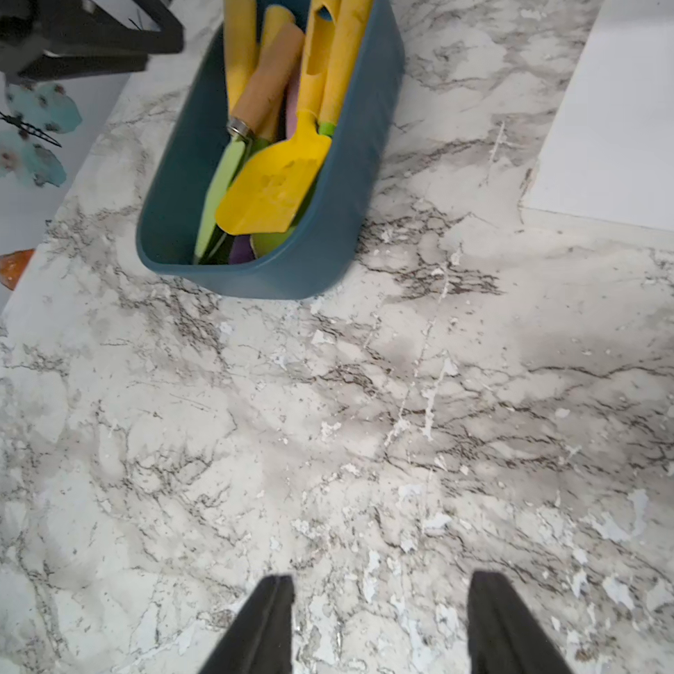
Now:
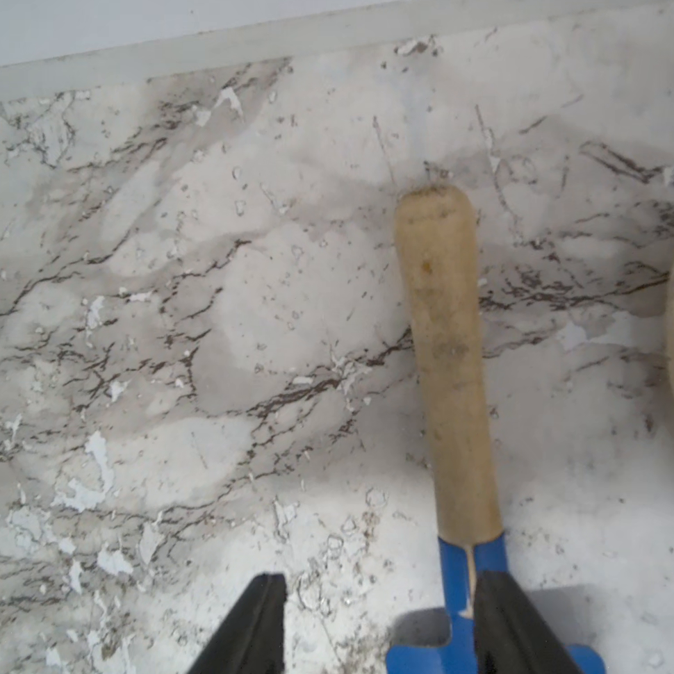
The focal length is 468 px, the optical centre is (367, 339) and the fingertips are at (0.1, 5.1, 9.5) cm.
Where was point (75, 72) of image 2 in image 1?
out of view
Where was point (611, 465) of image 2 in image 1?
out of view
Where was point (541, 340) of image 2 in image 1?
out of view
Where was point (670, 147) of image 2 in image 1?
out of view
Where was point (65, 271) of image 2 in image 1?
[662, 370]
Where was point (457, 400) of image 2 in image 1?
out of view
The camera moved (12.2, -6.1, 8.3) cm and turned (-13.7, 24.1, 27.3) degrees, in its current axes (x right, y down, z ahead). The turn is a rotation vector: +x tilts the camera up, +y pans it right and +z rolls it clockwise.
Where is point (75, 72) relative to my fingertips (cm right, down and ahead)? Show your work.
Match in image 1: out of view, so can't triangulate
Depth ≈ 15.0 cm
Right of the camera ≈ -9.4 cm
Down from the camera ≈ -8.0 cm
From the fingertips = (right, down, depth) − fingertips = (-9.4, -8.0, 15.0) − (0.1, 5.1, 9.5) = (-9.5, -13.1, 5.5) cm
Between the fingers? no
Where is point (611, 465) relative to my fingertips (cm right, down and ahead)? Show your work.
Match in image 1: out of view, so can't triangulate
Depth ≈ 13.6 cm
Right of the camera ≈ 7.1 cm
Down from the camera ≈ 3.4 cm
From the fingertips = (right, down, depth) − fingertips = (7.1, 3.4, 13.6) − (0.1, 5.1, 9.5) = (7.0, -1.7, 4.1) cm
Between the fingers? no
